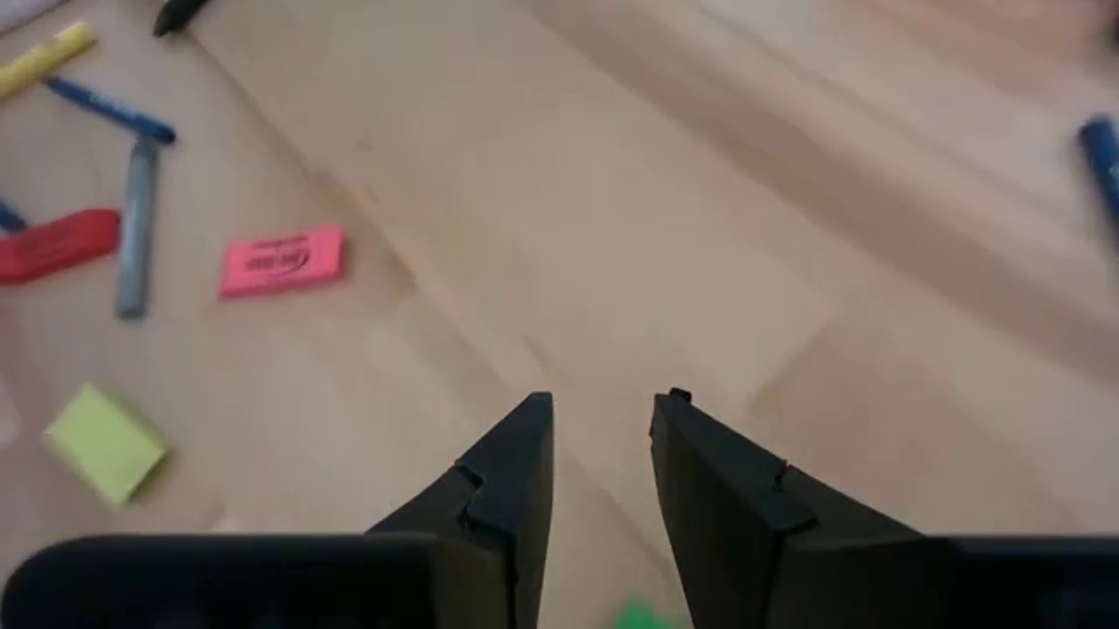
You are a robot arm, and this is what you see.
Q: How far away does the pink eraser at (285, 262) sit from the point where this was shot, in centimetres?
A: about 20.4 cm
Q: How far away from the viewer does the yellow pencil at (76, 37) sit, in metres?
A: about 0.274 m
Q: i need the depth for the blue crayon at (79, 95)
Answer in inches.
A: about 10.2 in
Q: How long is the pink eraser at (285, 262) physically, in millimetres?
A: about 46 mm
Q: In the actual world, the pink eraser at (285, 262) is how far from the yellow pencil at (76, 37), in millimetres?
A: about 193 mm
